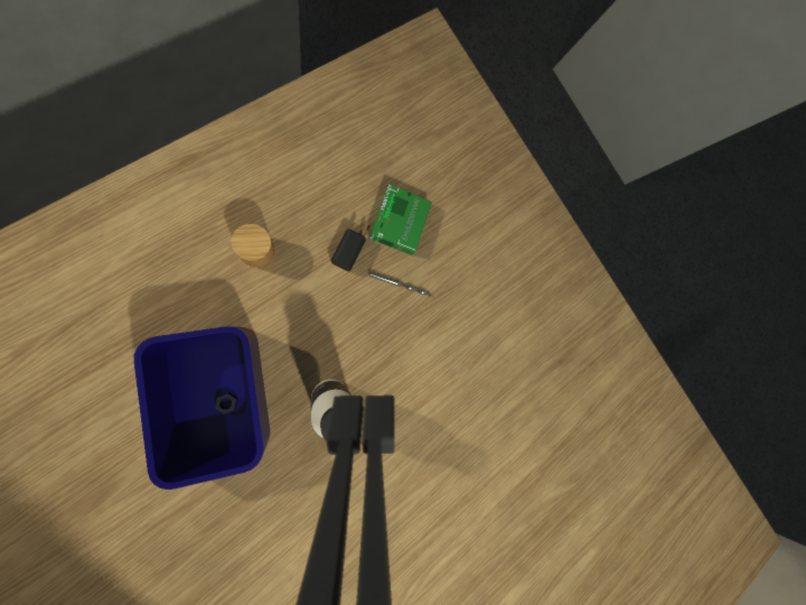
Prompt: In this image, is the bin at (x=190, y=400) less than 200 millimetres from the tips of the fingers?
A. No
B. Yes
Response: A

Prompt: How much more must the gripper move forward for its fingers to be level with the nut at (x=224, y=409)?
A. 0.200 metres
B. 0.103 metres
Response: A

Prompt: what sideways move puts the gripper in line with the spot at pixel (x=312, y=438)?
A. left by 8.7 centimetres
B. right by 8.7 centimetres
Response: A

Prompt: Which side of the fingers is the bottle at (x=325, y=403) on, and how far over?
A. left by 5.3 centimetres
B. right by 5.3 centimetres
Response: A

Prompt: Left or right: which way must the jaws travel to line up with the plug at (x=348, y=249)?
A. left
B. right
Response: A

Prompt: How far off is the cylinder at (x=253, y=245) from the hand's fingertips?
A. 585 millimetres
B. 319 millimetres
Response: B

